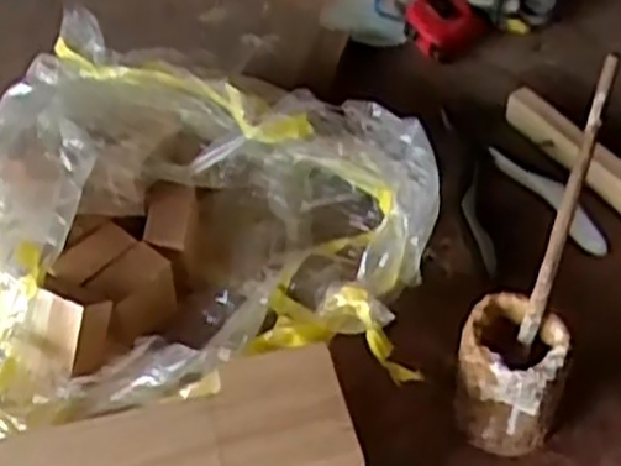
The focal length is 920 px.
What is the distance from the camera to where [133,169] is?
669 millimetres

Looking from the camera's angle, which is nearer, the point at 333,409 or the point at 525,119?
the point at 333,409

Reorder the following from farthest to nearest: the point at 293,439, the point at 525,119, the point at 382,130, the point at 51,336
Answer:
1. the point at 525,119
2. the point at 382,130
3. the point at 51,336
4. the point at 293,439

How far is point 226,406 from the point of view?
0.530 metres

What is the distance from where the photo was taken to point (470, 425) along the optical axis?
61.4 cm

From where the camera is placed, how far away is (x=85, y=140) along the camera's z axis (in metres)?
0.644

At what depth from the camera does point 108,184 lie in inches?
26.38

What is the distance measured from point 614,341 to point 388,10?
0.388 metres

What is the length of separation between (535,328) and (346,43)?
1.271ft

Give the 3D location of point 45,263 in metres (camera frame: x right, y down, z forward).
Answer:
(-0.176, 0.020, 0.604)

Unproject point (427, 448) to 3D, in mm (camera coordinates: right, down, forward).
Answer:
(78, 143, 618)

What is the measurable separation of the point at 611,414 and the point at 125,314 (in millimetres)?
343

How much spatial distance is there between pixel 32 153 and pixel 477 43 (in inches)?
16.76

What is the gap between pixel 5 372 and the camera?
1.935 feet

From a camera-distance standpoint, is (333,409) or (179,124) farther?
(179,124)

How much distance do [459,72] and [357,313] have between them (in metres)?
0.334

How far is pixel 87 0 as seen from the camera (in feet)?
3.140

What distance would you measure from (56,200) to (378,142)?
235 mm

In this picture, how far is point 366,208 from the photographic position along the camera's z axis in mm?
730

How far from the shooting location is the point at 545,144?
2.532 ft

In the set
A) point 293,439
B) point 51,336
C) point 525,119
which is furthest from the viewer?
point 525,119

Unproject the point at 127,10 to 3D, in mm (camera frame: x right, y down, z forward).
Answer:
(-191, -232, 962)

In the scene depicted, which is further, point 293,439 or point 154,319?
point 154,319
